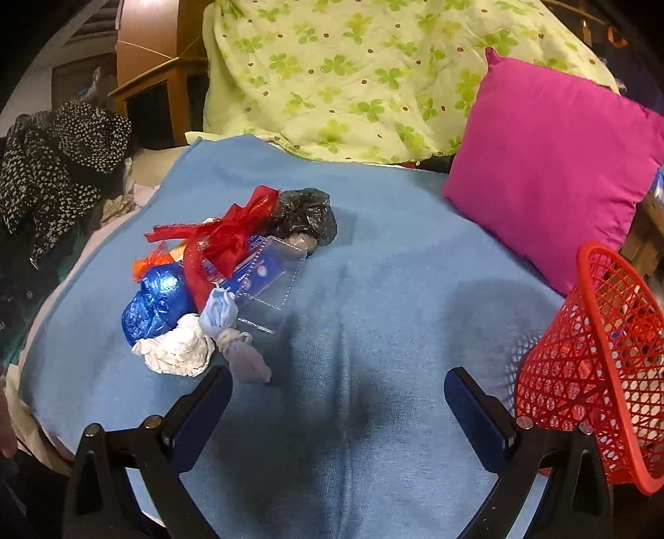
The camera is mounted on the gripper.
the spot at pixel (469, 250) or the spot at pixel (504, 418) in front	the spot at pixel (504, 418)
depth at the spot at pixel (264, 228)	0.312m
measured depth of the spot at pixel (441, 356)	0.221m
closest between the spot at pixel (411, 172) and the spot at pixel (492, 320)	the spot at pixel (492, 320)
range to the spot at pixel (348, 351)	0.222m
